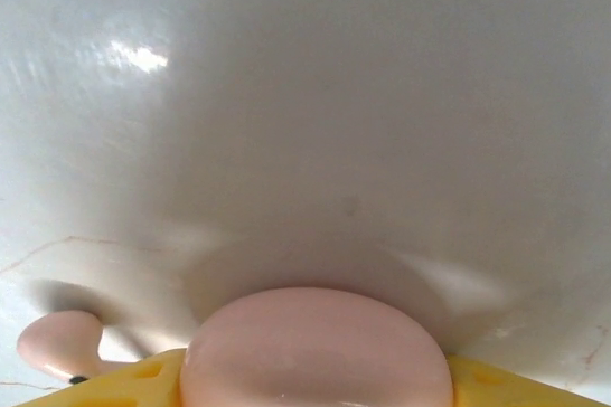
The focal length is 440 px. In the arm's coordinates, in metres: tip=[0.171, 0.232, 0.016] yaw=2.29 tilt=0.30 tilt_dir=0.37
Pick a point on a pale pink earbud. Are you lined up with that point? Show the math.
Pale pink earbud: at (60, 343)
Going straight down, the gripper lands at: (319, 375)
Error right in the image: about -0.051 m
Error up in the image: about 0.011 m
Image right, in the arm's axes = (cos(yaw), sin(yaw)) = (cos(2.29), sin(2.29)) = (-0.659, 0.752)
Image up, in the arm's axes = (-sin(yaw), cos(yaw)) = (-0.752, -0.659)
Move = error right * image right + error up * image up = -0.051 * (-0.659, 0.752) + 0.011 * (-0.752, -0.659) = (0.025, -0.046) m
New position = tip + move = (0.171, 0.232) + (0.025, -0.046) = (0.196, 0.186) m
Length of the move = sqrt(0.025^2 + (-0.046)^2) = 0.052 m
Lined up (within 0.02 m)? 0.052 >= 0.02, so no
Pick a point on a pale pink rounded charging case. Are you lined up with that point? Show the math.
Pale pink rounded charging case: at (319, 382)
Going straight down, the gripper lands at: (319, 375)
Error right in the image: about 0.002 m
Error up in the image: about 0.026 m
Image right, in the arm's axes = (cos(yaw), sin(yaw)) = (cos(2.29), sin(2.29)) = (-0.659, 0.752)
Image up, in the arm's axes = (-sin(yaw), cos(yaw)) = (-0.752, -0.659)
Move = error right * image right + error up * image up = 0.002 * (-0.659, 0.752) + 0.026 * (-0.752, -0.659) = (-0.021, -0.016) m
New position = tip + move = (0.171, 0.232) + (-0.021, -0.016) = (0.150, 0.216) m
Length of the move = sqrt((-0.021)^2 + (-0.016)^2) = 0.026 m
Lined up (within 0.02 m)? 0.026 >= 0.02, so no
